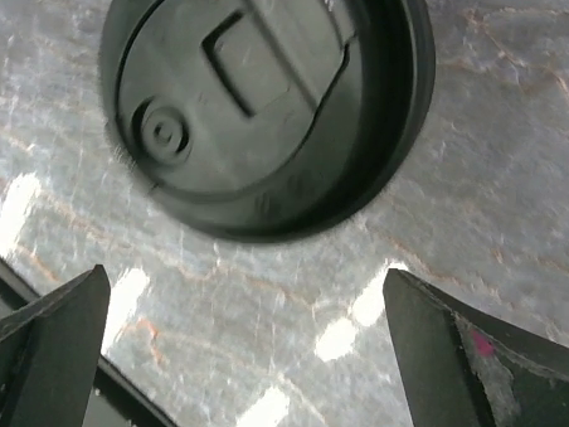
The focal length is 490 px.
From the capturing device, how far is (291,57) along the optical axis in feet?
0.35

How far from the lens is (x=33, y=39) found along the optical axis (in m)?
0.25

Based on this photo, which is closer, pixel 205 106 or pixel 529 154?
pixel 205 106

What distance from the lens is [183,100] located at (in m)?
0.11

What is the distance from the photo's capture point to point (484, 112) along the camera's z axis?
19.6 cm

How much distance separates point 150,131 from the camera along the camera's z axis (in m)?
0.12

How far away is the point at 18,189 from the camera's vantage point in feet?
0.91

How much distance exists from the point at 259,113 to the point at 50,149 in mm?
196

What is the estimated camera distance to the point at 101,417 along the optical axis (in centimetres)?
29.9

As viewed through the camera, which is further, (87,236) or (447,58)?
(87,236)

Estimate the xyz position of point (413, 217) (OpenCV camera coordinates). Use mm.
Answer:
(55, 2, 214)

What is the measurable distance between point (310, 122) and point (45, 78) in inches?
7.93

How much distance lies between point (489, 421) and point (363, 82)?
0.07 metres

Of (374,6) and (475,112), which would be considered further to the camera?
(475,112)

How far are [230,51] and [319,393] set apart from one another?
0.19 metres

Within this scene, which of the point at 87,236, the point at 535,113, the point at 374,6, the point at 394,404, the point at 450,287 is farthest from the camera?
the point at 87,236

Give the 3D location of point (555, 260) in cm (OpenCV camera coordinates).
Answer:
(10.7, 1.8, 20.1)

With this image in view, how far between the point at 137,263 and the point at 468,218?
6.57 inches

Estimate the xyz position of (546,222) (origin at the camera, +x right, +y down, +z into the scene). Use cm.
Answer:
(10.3, 0.3, 19.9)

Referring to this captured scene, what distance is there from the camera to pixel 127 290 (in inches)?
10.62

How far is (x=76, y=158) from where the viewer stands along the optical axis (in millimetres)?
259

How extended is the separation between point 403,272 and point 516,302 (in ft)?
0.31

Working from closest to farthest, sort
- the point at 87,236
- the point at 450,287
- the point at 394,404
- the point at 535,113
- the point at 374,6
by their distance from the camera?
1. the point at 374,6
2. the point at 535,113
3. the point at 450,287
4. the point at 394,404
5. the point at 87,236
